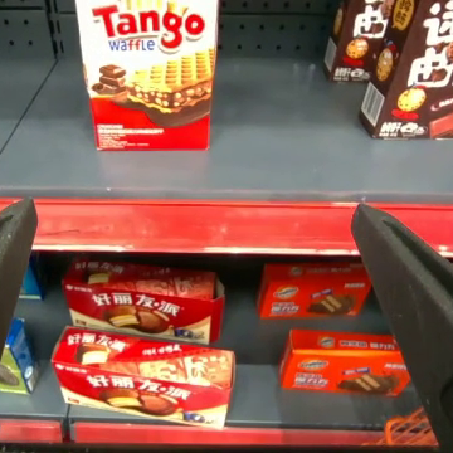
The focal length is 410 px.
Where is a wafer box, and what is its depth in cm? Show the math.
Position in the image: (150, 73)
Endpoints: (84, 75), (214, 75)
Size in the image = 214 - 84 = 130 px
Actual size ≈ 9.1 cm
Depth = focal length × actual size / size in the image = 410 × 9.1 / 130 = 28.7 cm
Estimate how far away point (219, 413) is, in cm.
49.7
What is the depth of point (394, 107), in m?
0.320
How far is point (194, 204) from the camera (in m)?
0.280
